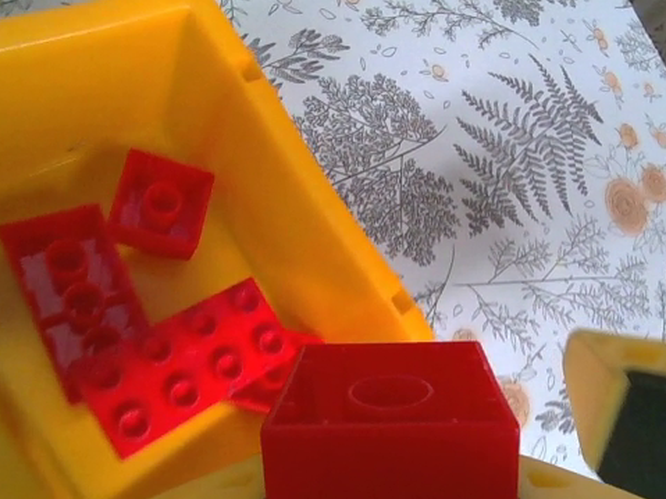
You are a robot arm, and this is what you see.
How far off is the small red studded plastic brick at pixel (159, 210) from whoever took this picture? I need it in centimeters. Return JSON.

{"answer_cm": 20.4}

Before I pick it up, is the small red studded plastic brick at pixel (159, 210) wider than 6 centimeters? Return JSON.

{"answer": false}

